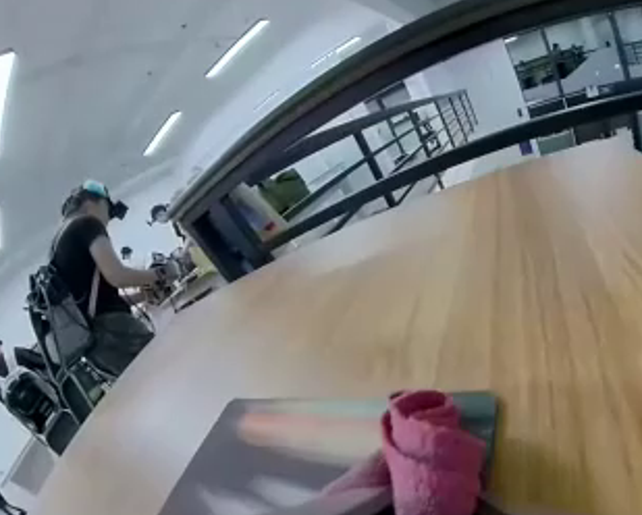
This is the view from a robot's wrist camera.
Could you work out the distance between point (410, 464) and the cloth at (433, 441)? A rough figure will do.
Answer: Just about 1 cm.
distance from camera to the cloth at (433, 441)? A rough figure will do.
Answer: The depth is 7 cm.
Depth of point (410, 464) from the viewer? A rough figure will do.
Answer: 7 cm from the camera.
